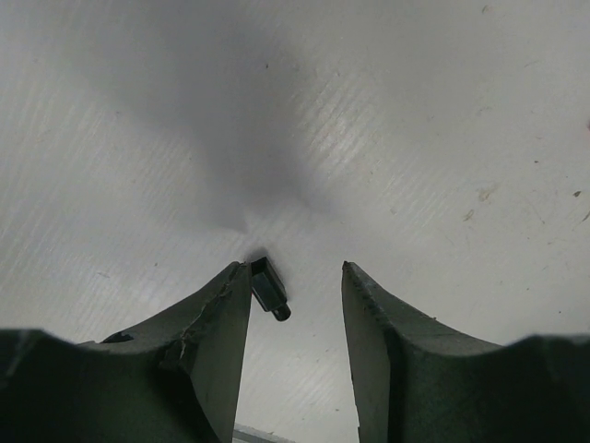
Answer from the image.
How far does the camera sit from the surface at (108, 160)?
147 millimetres

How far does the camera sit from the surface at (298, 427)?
243 millimetres

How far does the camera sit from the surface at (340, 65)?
143 millimetres

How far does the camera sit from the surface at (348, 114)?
152 millimetres

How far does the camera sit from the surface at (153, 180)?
153 millimetres

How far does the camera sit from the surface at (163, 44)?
131 millimetres

